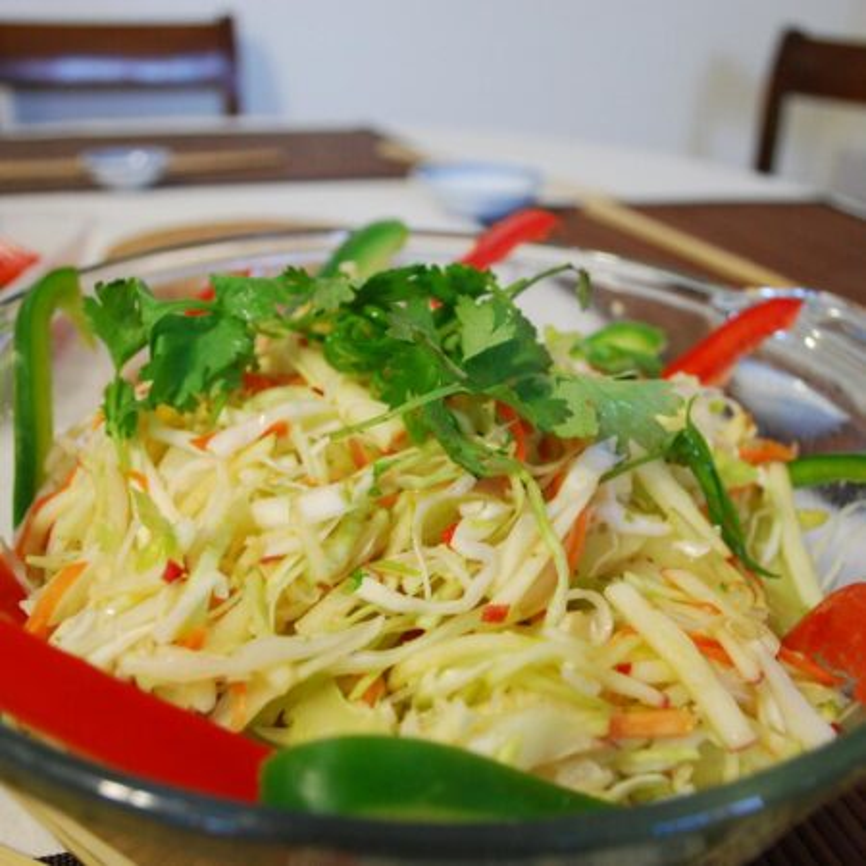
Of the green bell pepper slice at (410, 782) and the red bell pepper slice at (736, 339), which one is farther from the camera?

the red bell pepper slice

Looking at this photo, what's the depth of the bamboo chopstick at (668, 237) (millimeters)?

740 mm

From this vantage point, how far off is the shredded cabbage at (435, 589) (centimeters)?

37.9 cm

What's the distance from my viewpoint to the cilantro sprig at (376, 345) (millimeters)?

401 mm

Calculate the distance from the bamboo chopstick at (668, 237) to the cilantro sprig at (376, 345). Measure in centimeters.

36.8 cm

